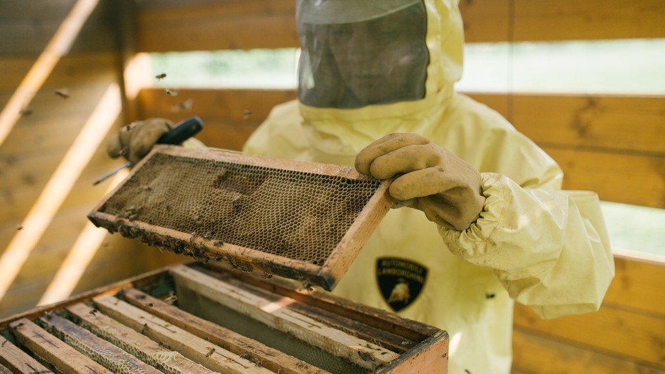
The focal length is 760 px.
Input: For this image, is the camera closer to point (420, 19) or not, when compared with the leather glove near (426, 179)?
Output: No
Input: Tell me whether point (397, 96) is closer to the camera than the elastic sleeve cuff near (482, 224).
Output: No
Input: Tell me the distance from the camera to the wooden honeycomb frame near (244, 253).
Output: Approx. 99.5 cm
Input: i need the depth for the suit sleeve near (540, 237)
Output: Approx. 108.9 cm
Input: Which one's further back, point (656, 124) or point (262, 212)?
Output: Point (656, 124)
Input: Please estimate how far the wooden honeycomb frame near (244, 253) lies from the leather glove near (426, 179).
Output: Approx. 25.5 cm
